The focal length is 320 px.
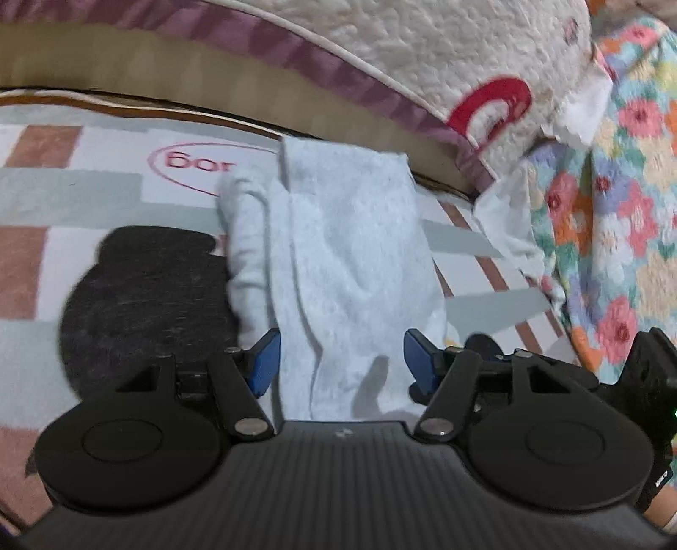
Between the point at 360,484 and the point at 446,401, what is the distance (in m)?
0.034

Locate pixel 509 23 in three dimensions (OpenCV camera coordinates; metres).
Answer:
(0.236, -0.342, 0.287)

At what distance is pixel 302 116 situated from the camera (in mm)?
370

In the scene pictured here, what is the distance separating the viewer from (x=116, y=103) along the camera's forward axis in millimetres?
235

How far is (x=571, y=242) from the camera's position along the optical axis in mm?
610

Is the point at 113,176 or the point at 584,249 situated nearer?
the point at 113,176

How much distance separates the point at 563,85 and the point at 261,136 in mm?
548

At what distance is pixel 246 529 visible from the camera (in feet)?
0.115

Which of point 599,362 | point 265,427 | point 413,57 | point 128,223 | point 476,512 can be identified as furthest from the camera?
point 599,362

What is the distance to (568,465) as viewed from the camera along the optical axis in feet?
0.132

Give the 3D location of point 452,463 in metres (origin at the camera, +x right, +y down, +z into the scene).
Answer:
(0.022, 0.038, 0.050)

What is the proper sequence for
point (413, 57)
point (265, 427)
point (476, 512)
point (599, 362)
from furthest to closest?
1. point (599, 362)
2. point (413, 57)
3. point (265, 427)
4. point (476, 512)

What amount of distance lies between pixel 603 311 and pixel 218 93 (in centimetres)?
82.8

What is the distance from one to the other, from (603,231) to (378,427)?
774 mm

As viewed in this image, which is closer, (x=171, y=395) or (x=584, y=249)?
(x=171, y=395)

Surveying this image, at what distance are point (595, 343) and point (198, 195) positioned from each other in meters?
0.794

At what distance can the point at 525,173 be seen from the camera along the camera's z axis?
0.563 m

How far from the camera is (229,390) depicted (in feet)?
0.246

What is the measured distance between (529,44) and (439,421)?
1.728 feet

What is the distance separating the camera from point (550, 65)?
354 mm

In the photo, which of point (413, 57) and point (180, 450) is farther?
point (413, 57)

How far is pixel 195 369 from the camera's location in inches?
3.30

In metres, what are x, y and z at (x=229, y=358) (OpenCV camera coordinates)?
(-0.035, 0.029, 0.093)
